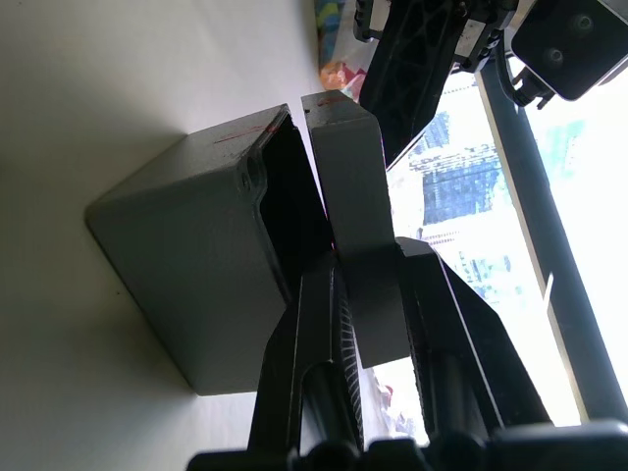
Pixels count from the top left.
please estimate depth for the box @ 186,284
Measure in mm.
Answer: It's 92 mm away.
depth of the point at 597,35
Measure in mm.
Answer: Its depth is about 144 mm.
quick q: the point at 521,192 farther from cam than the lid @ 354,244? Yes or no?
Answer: yes
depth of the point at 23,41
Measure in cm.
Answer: 7.4 cm.
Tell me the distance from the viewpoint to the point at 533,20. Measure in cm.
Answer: 15.6 cm.
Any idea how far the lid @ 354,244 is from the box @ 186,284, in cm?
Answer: ~4.1 cm
